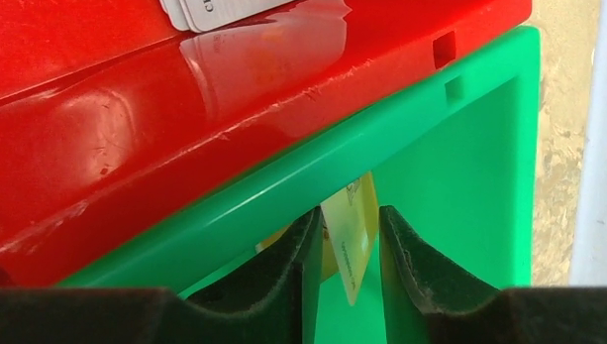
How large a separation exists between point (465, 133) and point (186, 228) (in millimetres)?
91

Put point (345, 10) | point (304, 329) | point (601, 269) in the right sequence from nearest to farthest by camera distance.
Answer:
point (304, 329)
point (345, 10)
point (601, 269)

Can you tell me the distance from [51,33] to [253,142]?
78 mm

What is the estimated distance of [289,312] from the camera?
7.9 cm

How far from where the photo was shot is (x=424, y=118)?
3.66 inches

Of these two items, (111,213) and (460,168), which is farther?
(460,168)

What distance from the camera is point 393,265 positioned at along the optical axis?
0.315ft

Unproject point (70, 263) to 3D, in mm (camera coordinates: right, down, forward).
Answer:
(-33, 13, 65)

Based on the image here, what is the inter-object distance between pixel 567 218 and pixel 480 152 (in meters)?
0.285

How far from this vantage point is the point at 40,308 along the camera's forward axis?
36 mm

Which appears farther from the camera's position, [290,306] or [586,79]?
[586,79]

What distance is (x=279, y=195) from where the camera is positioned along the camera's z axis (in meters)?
0.078

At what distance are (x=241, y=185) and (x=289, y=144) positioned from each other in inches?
0.45

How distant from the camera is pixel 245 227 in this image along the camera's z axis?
76mm

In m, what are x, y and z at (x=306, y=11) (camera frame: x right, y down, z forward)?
(0.001, -0.049, 0.133)

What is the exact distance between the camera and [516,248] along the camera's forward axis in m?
0.135

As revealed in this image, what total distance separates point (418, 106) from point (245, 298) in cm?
5.2

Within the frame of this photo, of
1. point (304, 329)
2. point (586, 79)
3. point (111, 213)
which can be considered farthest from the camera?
point (586, 79)

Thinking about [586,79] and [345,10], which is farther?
[586,79]

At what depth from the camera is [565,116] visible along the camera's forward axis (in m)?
0.288

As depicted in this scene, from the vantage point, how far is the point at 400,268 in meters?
0.088

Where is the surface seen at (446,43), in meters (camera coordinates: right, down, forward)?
(0.032, -0.029, 0.094)

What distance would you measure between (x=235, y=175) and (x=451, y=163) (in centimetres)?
8.8
